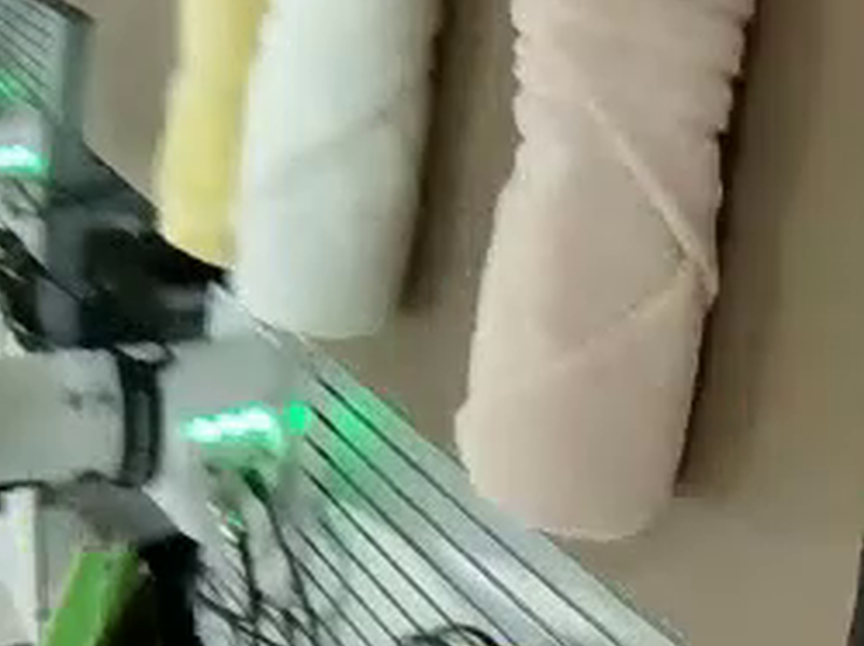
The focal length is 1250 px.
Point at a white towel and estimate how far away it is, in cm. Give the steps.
Pixel: (343, 50)
Edge pixels: (251, 96), (426, 118)
Apparent size = √((426 − 251)² + (118 − 96)²) = 176 px
Physical size ≈ 8.2 cm
Depth = focal length × physical size ÷ apparent size = 1250 × 8.2 ÷ 176 = 58.2 cm
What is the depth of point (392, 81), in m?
0.555
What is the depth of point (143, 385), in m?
1.033
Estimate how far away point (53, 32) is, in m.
2.010
